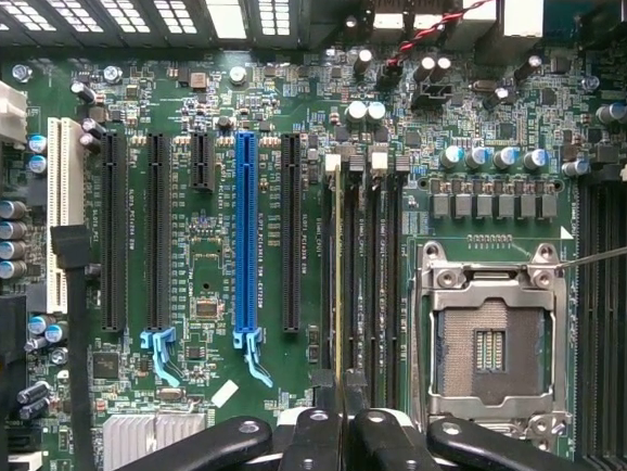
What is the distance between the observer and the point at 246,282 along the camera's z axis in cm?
19.4

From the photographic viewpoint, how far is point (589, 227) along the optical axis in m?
0.206

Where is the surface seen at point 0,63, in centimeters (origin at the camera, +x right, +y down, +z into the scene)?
(-14.6, -8.0, 19.9)

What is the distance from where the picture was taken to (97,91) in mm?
201

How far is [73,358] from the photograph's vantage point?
188 millimetres

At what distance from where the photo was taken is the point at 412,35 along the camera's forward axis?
197mm

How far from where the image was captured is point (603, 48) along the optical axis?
0.211m

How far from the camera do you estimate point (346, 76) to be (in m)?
0.206

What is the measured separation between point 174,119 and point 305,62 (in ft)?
0.223

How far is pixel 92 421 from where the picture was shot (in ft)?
0.643

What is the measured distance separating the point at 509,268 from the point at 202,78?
0.171 m

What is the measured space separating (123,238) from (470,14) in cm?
18.1

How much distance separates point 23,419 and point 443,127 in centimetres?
23.5

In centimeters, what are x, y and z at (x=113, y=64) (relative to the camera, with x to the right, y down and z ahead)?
(-9.4, -8.1, 20.1)

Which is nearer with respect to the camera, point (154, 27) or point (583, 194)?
point (154, 27)

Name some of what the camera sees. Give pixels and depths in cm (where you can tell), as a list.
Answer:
- slim ram stick (337,258)
- motherboard (212,199): 20.2 cm
- open processor socket (491,346): 20.3 cm

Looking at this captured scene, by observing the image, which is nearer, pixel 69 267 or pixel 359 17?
pixel 69 267
